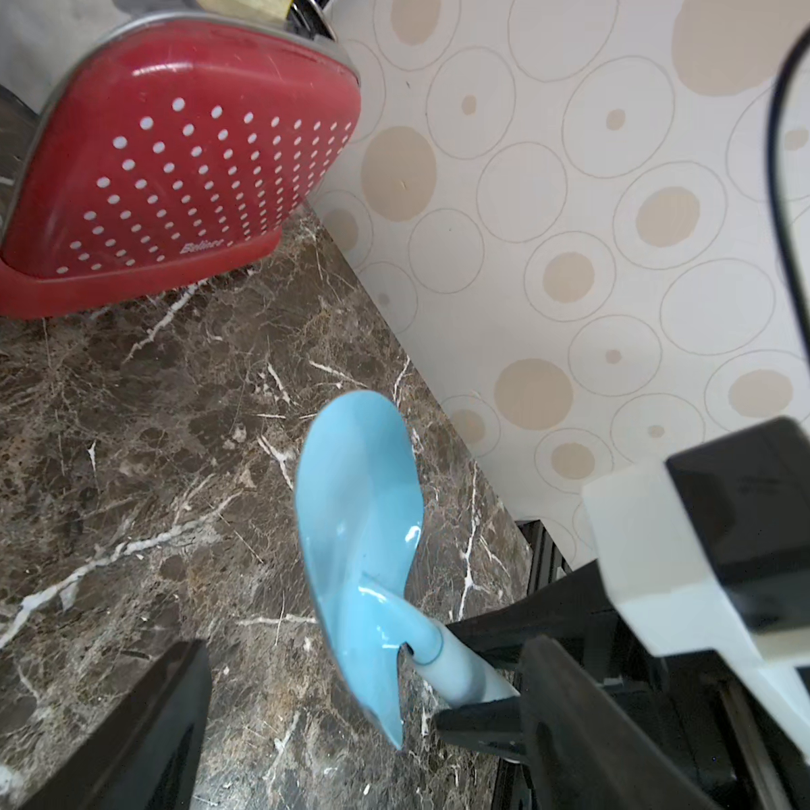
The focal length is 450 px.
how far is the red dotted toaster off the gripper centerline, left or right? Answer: 8.3 cm left
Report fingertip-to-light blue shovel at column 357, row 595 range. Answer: 3.6 cm
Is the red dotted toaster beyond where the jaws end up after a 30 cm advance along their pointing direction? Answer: no
